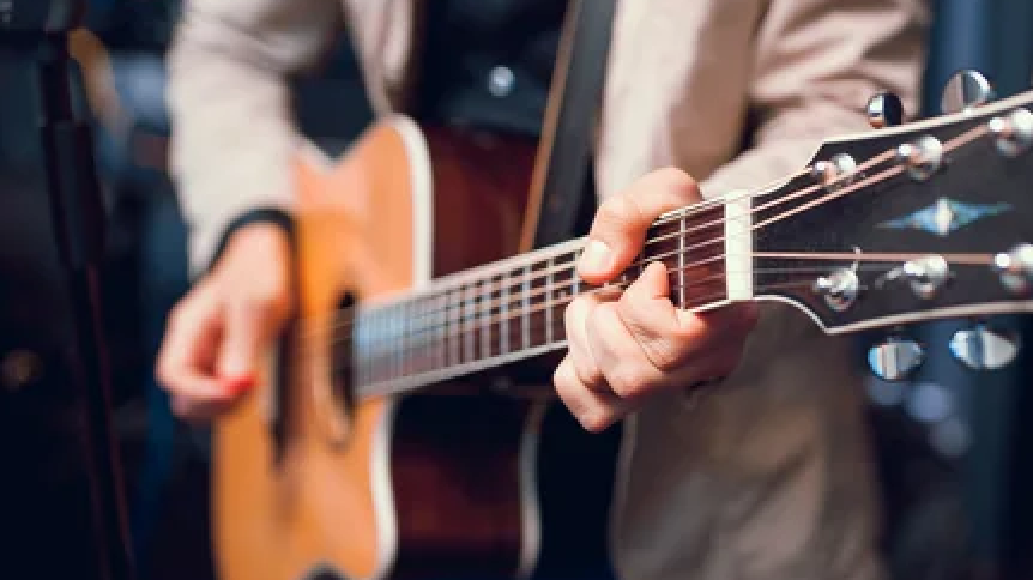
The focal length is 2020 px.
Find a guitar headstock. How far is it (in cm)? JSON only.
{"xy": [983, 212], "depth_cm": 81.9}
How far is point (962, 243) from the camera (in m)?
0.825
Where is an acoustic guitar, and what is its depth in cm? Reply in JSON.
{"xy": [502, 310], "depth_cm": 101.9}
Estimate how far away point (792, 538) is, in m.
1.047
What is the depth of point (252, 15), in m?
1.310
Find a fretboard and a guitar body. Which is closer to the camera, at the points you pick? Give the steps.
Fretboard: at (528, 303), depth ≈ 99.5 cm
Guitar body: at (379, 446), depth ≈ 114.1 cm
Compare the depths: 99.5 < 114.1
Answer: fretboard
